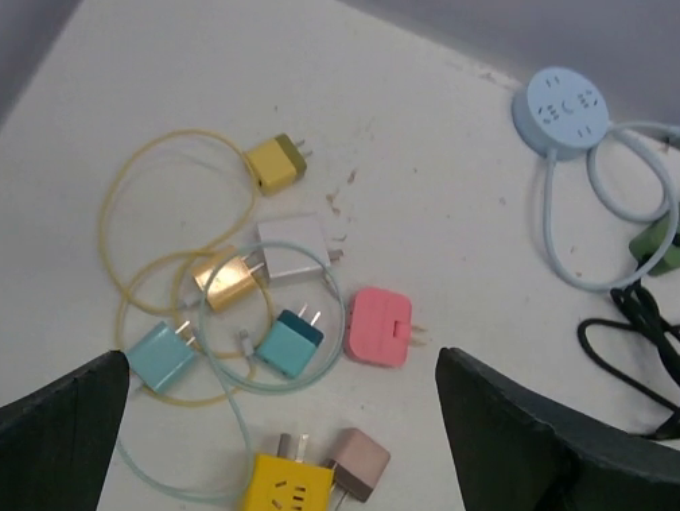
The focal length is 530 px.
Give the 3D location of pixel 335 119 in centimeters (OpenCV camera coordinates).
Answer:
(-0.5, -13.7, 53.5)

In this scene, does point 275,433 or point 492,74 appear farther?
point 492,74

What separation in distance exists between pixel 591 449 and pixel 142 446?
0.388 metres

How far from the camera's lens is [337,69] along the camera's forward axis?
556 mm

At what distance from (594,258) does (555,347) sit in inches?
4.45

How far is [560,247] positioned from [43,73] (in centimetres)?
53.3

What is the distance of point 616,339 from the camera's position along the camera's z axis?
0.537 m

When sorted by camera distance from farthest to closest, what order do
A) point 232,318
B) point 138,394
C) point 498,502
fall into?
point 232,318
point 138,394
point 498,502

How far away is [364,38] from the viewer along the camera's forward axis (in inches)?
22.75

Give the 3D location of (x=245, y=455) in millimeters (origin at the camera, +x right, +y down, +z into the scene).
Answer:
(-76, 160, 413)

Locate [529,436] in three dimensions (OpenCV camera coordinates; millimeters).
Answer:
(32, 31, 90)

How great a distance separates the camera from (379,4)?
610 millimetres

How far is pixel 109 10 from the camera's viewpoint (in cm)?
51.0

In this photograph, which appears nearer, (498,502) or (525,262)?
(498,502)

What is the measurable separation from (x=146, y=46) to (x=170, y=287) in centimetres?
24.6

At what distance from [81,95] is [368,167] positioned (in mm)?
278

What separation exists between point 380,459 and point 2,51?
1.591ft

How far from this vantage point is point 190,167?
0.478 m

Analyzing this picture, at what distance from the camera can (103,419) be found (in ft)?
0.407

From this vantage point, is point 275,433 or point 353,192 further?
point 353,192

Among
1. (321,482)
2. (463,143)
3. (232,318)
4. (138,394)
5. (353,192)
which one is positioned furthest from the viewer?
(463,143)

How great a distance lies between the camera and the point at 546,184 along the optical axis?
22.58 inches

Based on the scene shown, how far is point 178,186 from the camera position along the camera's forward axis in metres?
0.470
